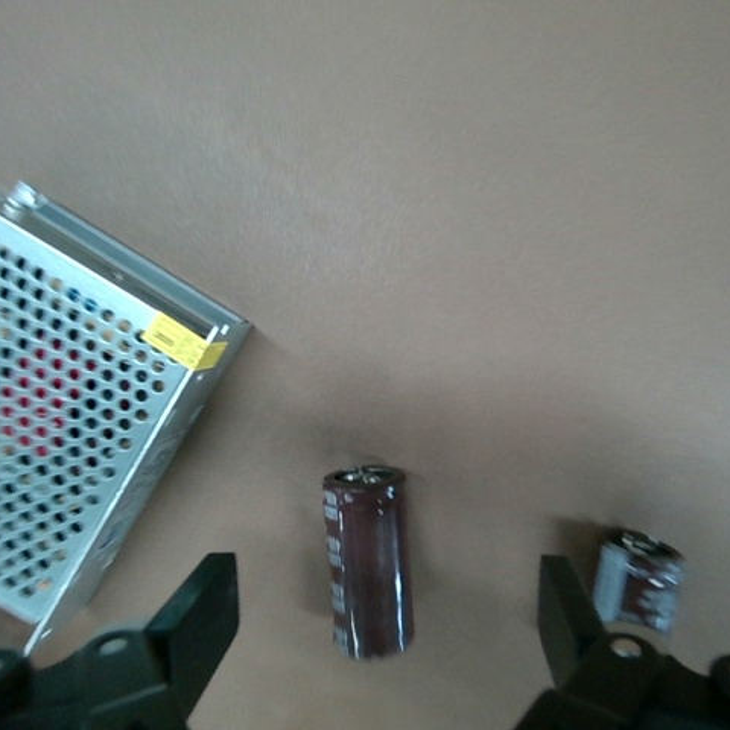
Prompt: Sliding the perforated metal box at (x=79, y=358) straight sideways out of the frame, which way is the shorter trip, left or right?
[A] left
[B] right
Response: [A] left

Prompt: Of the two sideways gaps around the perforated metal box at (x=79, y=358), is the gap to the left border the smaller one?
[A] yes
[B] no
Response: [A] yes

